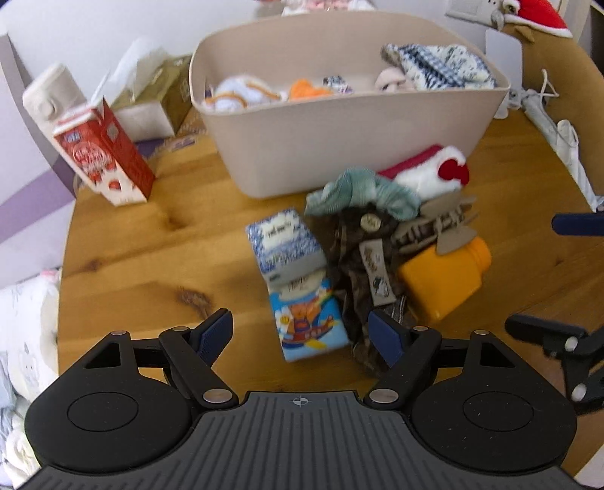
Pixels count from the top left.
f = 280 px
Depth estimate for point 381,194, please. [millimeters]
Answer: ~195 mm
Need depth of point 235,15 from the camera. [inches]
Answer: ~13 in
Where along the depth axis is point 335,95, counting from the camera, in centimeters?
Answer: ~16 cm
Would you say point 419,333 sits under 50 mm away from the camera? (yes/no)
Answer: no
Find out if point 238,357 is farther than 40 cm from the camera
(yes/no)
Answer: no
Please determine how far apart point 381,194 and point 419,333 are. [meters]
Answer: ~0.12 m
